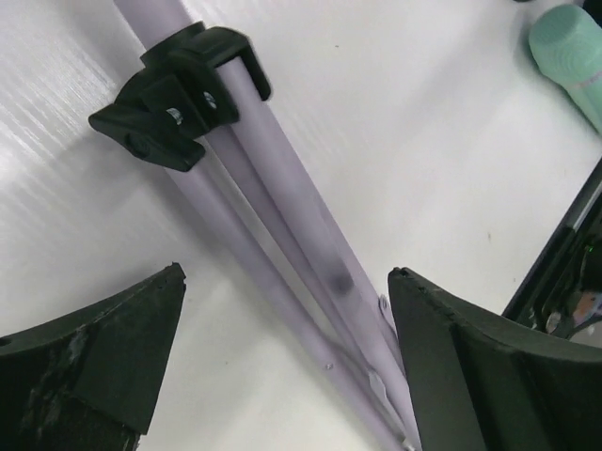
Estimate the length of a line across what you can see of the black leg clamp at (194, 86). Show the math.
Actual span ≈ 5.2 cm
Edges: (126, 149), (247, 38)
Span in the image = √((247 - 126)² + (149 - 38)²) = 164 px
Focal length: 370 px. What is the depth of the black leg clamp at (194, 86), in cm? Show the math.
Distance = focal length · actual span / span in the image = 370 · 5.2 / 164 = 11.7 cm
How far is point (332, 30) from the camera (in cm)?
19.9
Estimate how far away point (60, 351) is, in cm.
7.3
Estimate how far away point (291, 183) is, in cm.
13.1
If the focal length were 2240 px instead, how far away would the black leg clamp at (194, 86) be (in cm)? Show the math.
Distance = focal length · actual span / span in the image = 2240 · 5.2 / 164 = 71.0 cm
